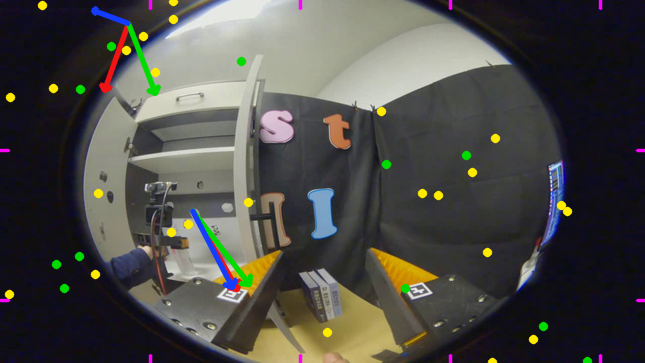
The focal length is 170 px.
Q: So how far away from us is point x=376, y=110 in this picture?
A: The depth is 1042 mm.
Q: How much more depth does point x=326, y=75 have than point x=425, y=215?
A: 874 mm, approximately.
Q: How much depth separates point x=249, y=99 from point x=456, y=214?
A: Depth difference is 367 mm.
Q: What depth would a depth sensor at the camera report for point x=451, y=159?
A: Somewhere near 589 mm.
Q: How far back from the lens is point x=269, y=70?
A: About 1350 mm.
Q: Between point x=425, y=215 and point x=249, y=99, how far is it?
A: Looks like 878 mm.
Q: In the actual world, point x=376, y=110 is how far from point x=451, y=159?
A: approx 703 mm
